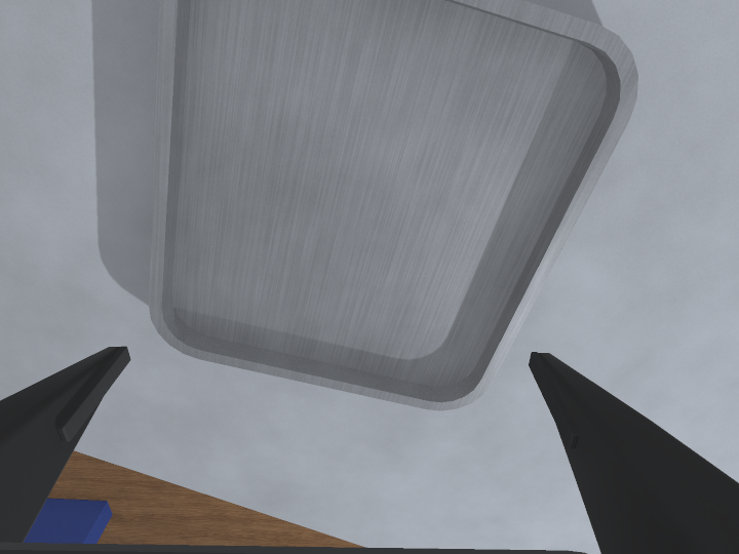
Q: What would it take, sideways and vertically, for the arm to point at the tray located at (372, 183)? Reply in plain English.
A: Pointing the fingers straight at the tray located at (372, 183) calls for a shift of 11 mm right and 13 mm up.
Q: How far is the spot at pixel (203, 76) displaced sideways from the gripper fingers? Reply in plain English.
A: Laterally, the spot at pixel (203, 76) lies away from the gripper tips by 59 mm left.
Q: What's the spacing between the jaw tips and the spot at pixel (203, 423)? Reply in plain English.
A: From the end effector fingertips to the spot at pixel (203, 423) it is 213 mm.
